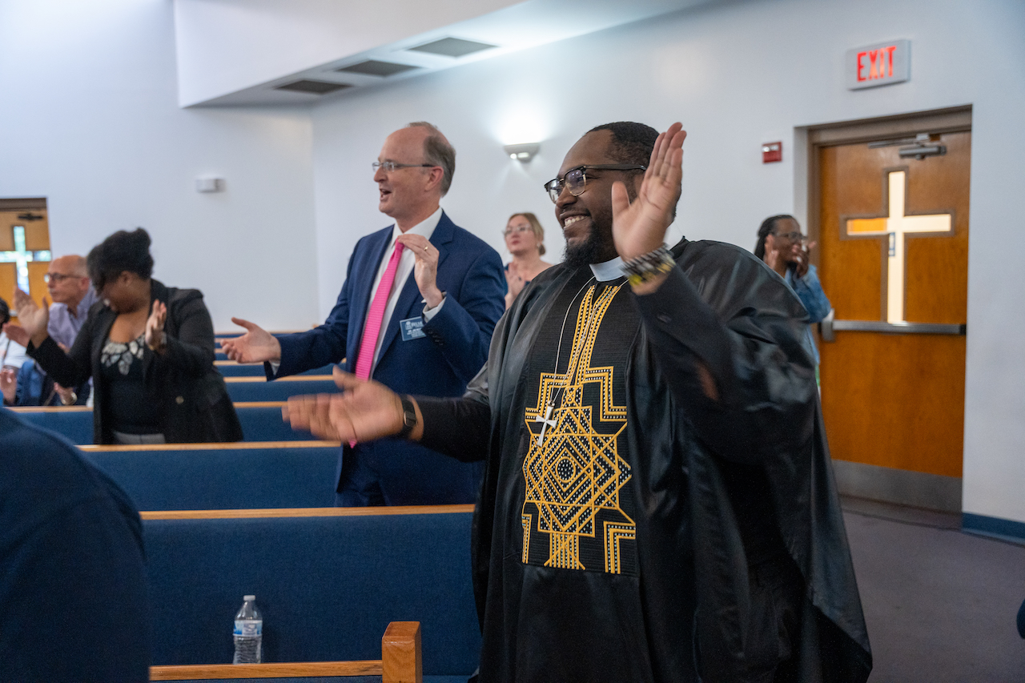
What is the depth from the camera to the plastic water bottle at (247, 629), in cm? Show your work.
Edges: (249, 595), (246, 663)
Physical size across the view ≈ 16.6 cm
Size in the image = √((249 − 246)² + (663 − 595)²) = 68 px
Focal length ≈ 830 px
Depth = focal length × physical size / size in the image = 830 × 16.6 / 68 = 202.6 cm
